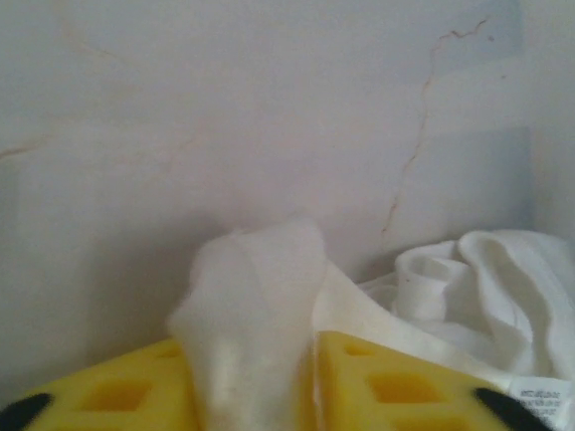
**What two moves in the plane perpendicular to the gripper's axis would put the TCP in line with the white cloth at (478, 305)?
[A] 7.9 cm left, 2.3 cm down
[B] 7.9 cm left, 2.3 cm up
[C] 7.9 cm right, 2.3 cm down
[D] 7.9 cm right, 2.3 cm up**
[C] 7.9 cm right, 2.3 cm down

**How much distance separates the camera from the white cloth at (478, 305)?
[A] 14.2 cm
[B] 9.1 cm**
[A] 14.2 cm

